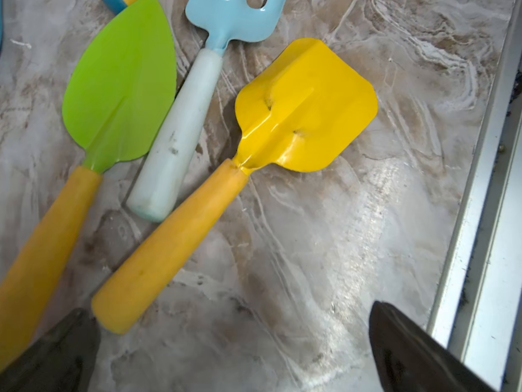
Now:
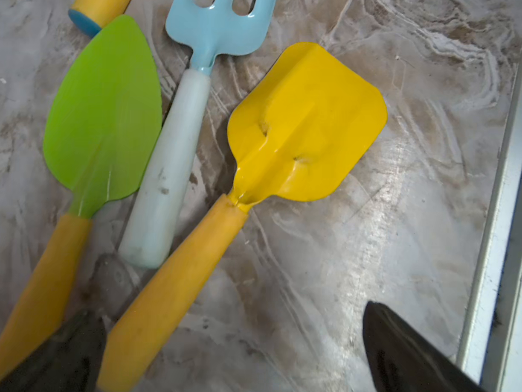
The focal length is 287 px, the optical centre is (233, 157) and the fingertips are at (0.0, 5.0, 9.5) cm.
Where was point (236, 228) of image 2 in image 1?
[237, 188]
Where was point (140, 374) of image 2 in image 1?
[137, 317]
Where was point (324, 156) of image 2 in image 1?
[321, 134]
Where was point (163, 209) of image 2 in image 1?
[171, 168]
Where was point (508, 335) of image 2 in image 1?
[473, 311]
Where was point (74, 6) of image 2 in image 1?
out of view
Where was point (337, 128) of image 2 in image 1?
[334, 111]
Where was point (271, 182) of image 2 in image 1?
[272, 151]
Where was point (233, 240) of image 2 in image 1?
[233, 200]
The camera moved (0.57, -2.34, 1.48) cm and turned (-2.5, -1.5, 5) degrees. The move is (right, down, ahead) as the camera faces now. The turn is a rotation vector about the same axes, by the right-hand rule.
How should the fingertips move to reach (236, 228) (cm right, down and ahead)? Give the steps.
Match in image 1: (237, 188)
Lens distortion: small
Corrected for the turn = (237, 188) rotated by (2.5, 1.5, -5) degrees = (247, 175)
Disparity in y = 175 − 228 = -53 px
Pixels from centre = 175 − 157 = 18 px
Depth = (focal length × move down − pixels from centre × move ahead) ÷ disparity = (287 × (-2.34) − 18 × 1.48) ÷ (-53) = (-671.58 − 26.64) ÷ (-53) = -698.22 ÷ (-53) = 13.2 cm
Right of the camera ≈ 0.1 cm
Down from the camera ≈ 3.0 cm
From the fingertips = (right, down, depth) − fingertips = (0.1, 3.0, 13.2) − (0.0, 5.0, 9.5) = (0.1, -2.0, 3.7) cm
Between the fingers? no
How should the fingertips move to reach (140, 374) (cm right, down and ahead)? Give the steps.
Match in image 1: (137, 317)
Lens distortion: small
Corrected for the turn = (137, 317) rotated by (2.5, 1.5, -5) degrees = (161, 307)
Disparity in y = 307 − 374 = -67 px
Pixels from centre = 307 − 157 = 150 px
Depth = (focal length × move down − pixels from centre × move ahead) ÷ disparity = (287 × (-2.34) − 150 × 1.48) ÷ (-67) = (-671.58 − 222) ÷ (-67) = -893.58 ÷ (-67) = 13.3 cm
Right of the camera ≈ -4.3 cm
Down from the camera ≈ 9.4 cm
From the fingertips = (right, down, depth) − fingertips = (-4.3, 9.4, 13.3) − (0.0, 5.0, 9.5) = (-4.3, 4.4, 3.8) cm
Between the fingers? no
